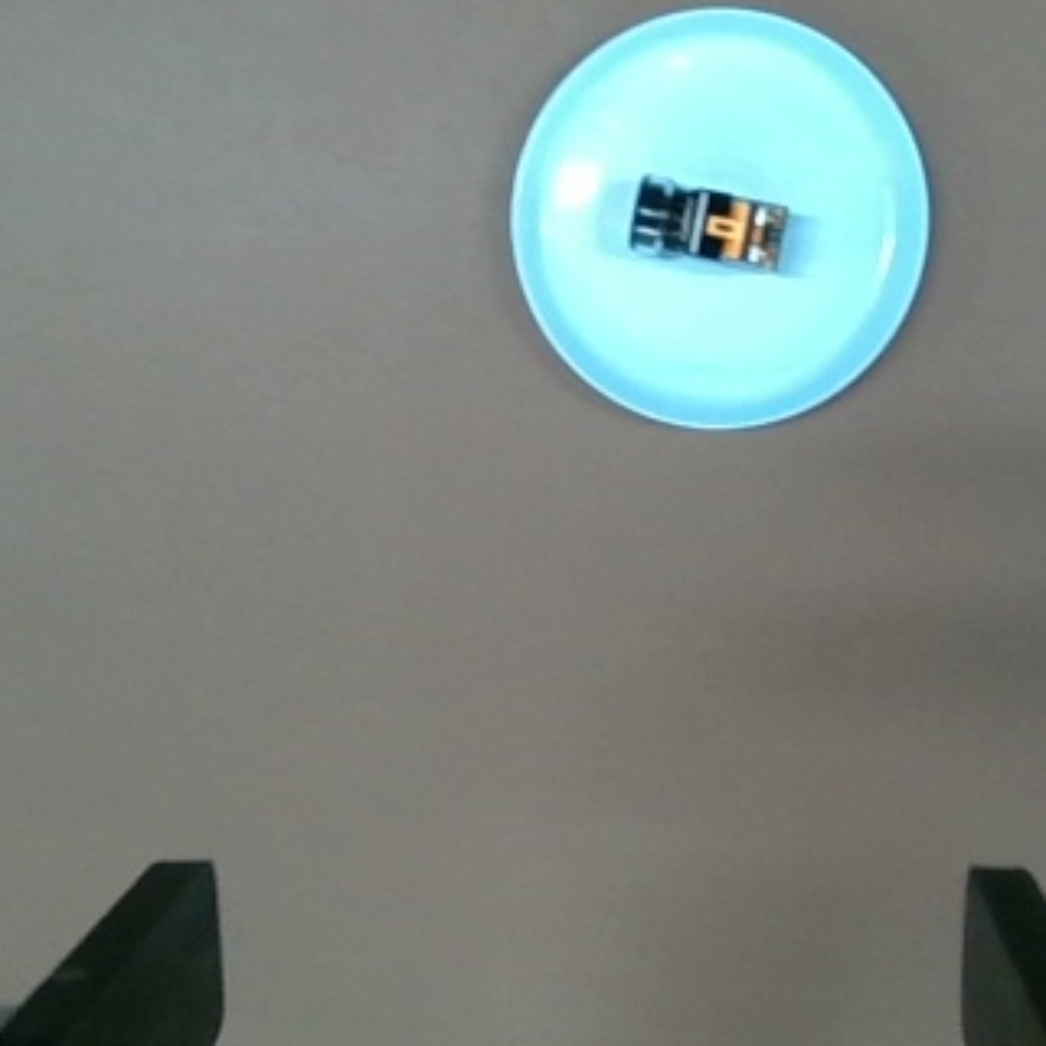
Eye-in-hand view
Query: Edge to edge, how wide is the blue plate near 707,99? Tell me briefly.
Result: For the blue plate near 707,99, the width is 0.186 m.
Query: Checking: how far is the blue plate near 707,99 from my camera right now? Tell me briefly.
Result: The range from the camera to the blue plate near 707,99 is 0.570 m.
